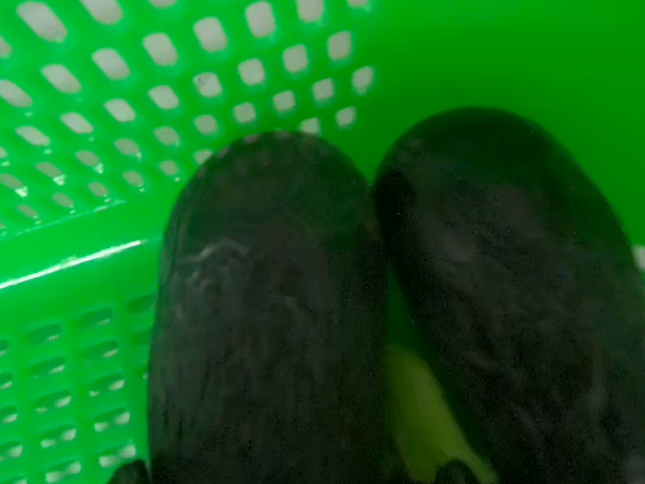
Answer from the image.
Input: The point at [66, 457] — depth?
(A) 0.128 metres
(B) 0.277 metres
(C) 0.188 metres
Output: (A) 0.128 metres
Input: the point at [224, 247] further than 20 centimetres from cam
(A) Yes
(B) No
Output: (B) No
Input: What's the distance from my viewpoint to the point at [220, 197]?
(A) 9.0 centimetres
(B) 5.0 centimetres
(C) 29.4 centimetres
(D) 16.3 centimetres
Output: (A) 9.0 centimetres
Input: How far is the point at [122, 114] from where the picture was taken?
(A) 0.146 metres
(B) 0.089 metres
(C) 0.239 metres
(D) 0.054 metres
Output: (B) 0.089 metres
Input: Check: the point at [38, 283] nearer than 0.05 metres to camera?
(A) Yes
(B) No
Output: (B) No
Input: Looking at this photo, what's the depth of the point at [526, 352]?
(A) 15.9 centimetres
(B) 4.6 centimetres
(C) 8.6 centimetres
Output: (C) 8.6 centimetres
